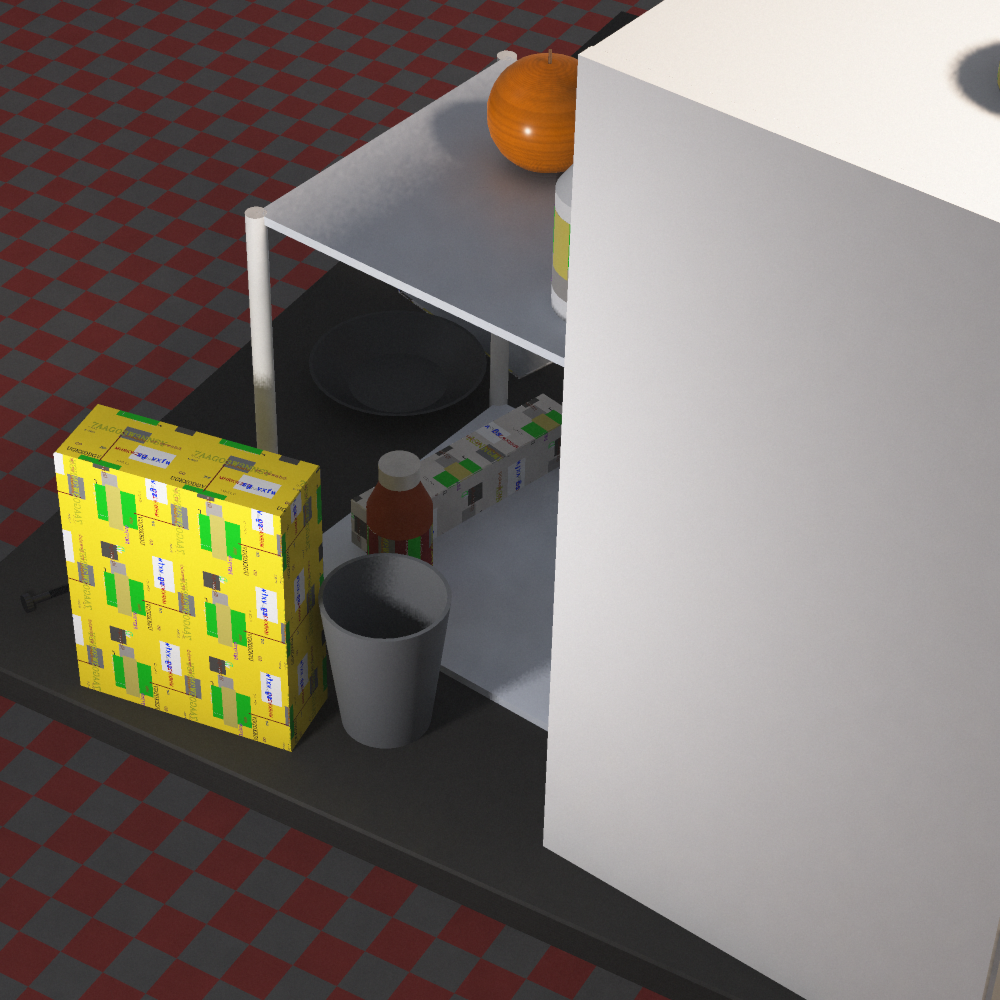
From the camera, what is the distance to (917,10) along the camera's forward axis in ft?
4.449

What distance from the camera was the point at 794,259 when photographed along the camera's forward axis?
128.9cm

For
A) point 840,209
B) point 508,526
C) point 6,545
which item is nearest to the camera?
point 840,209

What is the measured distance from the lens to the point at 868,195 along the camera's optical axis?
4.062ft

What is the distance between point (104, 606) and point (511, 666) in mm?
294

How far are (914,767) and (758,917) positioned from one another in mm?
207

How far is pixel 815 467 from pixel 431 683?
46.1 centimetres

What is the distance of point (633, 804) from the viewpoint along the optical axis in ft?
5.269

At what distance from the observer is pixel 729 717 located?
1.504m

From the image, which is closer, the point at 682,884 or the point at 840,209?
the point at 840,209

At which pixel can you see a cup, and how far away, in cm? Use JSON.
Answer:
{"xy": [391, 669], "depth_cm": 169.8}

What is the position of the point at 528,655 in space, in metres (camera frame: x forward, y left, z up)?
(1.826, -0.021, -0.112)

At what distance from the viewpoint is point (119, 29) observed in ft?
14.491

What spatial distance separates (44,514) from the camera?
3.400 meters

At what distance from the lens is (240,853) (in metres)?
2.936

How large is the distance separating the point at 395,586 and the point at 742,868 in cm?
33.7

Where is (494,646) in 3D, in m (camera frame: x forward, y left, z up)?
(1.832, 0.004, -0.106)

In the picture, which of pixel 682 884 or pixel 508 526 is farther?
pixel 508 526
